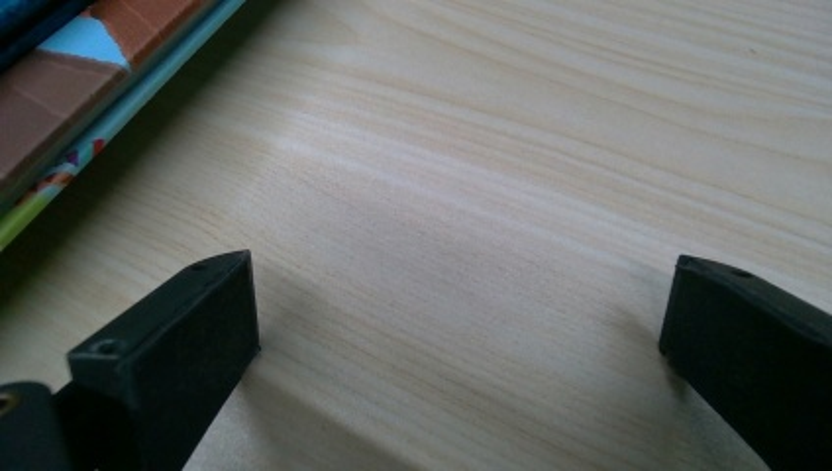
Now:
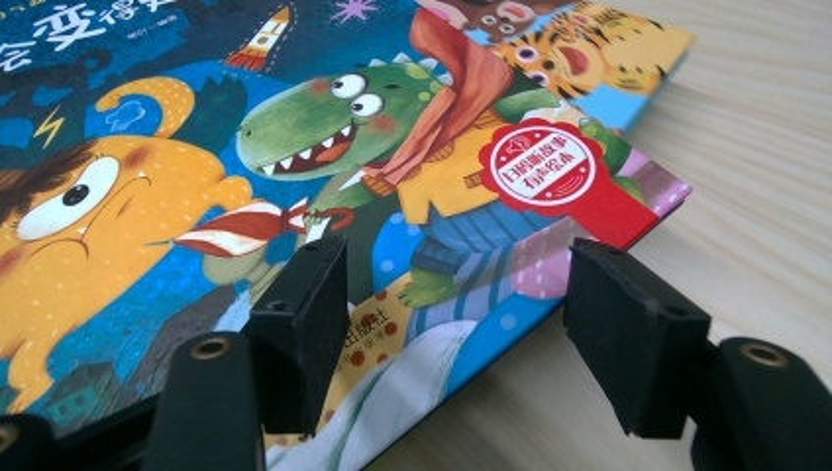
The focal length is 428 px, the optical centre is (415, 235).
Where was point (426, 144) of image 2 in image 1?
out of view
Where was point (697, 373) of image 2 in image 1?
on the gripper
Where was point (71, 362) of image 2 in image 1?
out of view
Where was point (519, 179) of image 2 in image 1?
out of view
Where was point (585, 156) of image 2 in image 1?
out of view
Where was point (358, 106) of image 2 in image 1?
out of view
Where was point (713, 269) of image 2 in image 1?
[422, 55]
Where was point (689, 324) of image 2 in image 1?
on the gripper
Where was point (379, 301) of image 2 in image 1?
out of view
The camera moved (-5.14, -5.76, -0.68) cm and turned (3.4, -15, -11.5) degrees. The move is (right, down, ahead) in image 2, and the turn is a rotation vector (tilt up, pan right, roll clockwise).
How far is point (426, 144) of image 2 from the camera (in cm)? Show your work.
Same point in image 1: out of view, so can't triangulate
Estimated depth ≈ 13.0 cm
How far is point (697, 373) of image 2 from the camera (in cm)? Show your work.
Same point in image 1: it moves with the camera, so can't triangulate
Estimated depth ≈ 6.3 cm
